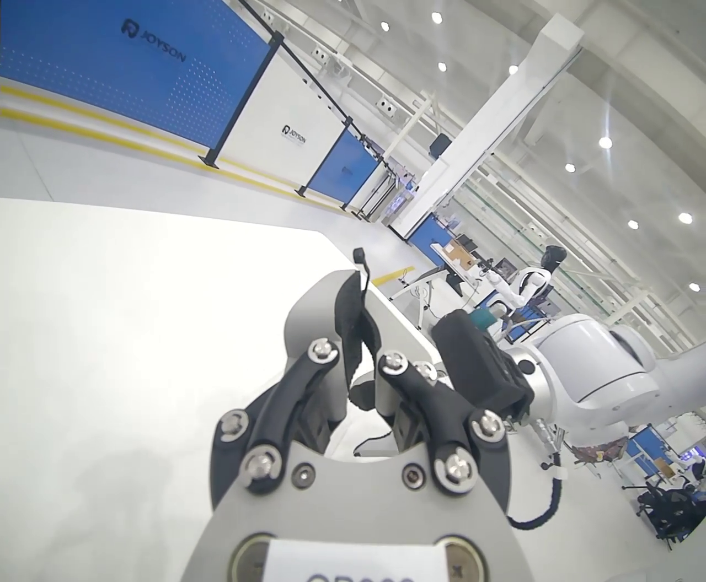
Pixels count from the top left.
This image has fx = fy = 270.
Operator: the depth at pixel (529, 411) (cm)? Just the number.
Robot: 22.3
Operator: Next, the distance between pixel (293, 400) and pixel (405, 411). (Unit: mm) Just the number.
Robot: 34
